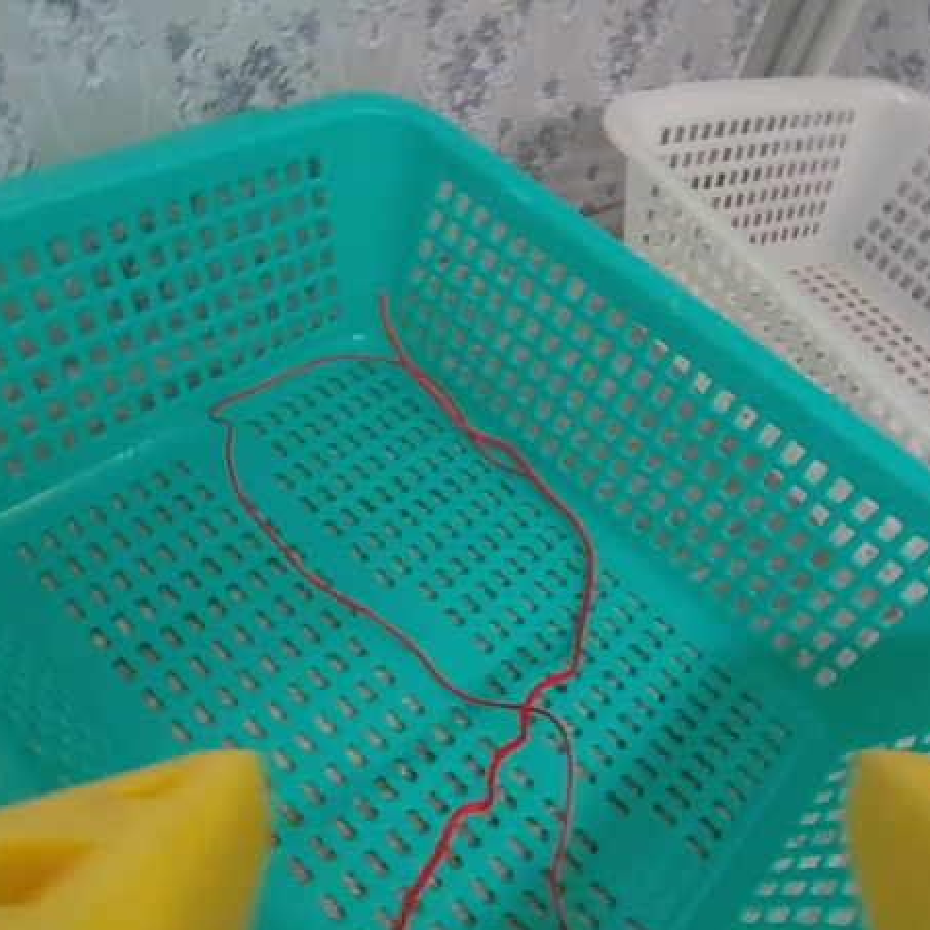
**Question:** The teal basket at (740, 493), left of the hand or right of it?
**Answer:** Right.

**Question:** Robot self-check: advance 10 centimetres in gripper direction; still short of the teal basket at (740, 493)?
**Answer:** Yes.

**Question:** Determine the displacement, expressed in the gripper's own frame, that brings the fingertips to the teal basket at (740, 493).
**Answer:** Right: 7.2 centimetres, down: 6.2 centimetres, forward: 21.2 centimetres.

